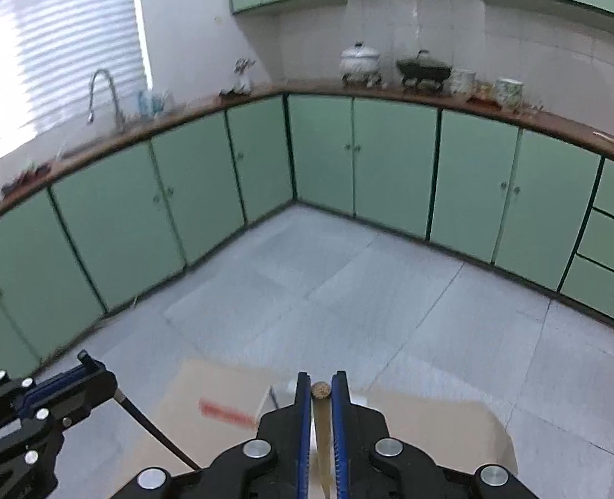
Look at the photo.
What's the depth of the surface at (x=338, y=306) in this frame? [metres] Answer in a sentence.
It's roughly 1.46 m from the lens.
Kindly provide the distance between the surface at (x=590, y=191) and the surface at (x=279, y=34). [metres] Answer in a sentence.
It comes to 2.35 m.
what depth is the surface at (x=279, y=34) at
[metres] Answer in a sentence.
That's 2.30 m.
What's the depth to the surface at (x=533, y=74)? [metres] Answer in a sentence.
It's roughly 1.35 m from the lens.
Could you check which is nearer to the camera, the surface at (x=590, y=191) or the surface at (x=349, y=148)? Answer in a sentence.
That would be the surface at (x=590, y=191).
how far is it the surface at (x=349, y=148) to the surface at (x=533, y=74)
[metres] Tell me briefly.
Around 1.12 m, point to point.
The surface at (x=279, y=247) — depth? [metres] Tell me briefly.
Estimated at 1.88 m.
